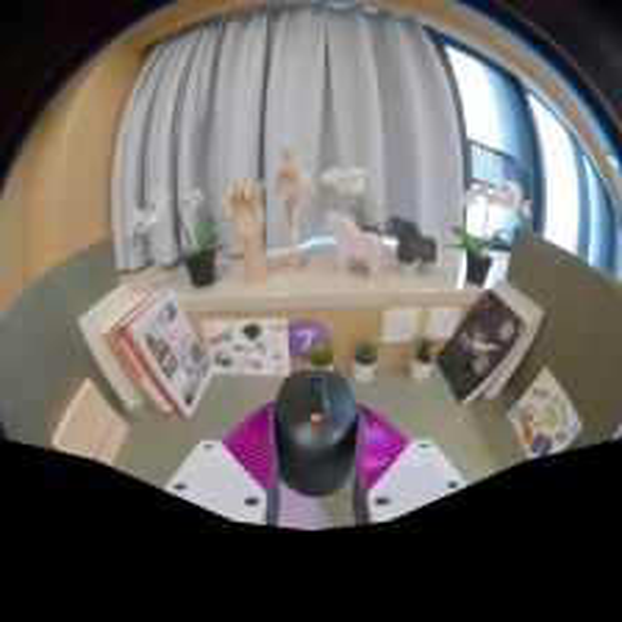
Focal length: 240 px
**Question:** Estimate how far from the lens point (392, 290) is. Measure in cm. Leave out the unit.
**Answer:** 52.2

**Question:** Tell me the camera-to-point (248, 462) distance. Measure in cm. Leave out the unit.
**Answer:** 8.6

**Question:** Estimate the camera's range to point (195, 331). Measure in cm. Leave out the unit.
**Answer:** 56.2

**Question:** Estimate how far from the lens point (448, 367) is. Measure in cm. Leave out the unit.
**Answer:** 54.3

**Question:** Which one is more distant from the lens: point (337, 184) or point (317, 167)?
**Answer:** point (317, 167)

